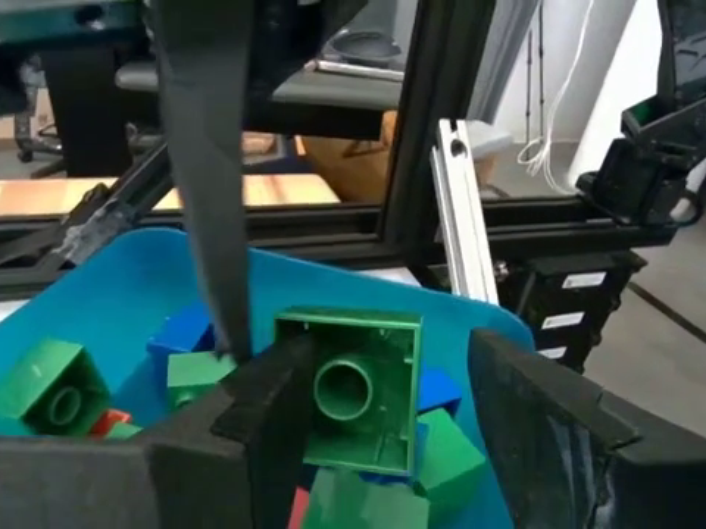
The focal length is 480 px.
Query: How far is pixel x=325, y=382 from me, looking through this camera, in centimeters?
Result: 10.3 centimeters.
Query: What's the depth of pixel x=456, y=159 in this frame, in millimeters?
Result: 296 millimeters.
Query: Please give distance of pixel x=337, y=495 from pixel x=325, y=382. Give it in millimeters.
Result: 44 millimeters.
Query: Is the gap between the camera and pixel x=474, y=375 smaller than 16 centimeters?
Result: Yes.
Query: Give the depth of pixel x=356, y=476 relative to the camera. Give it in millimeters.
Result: 131 millimeters.
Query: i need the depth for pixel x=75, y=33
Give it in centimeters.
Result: 10.9 centimeters.
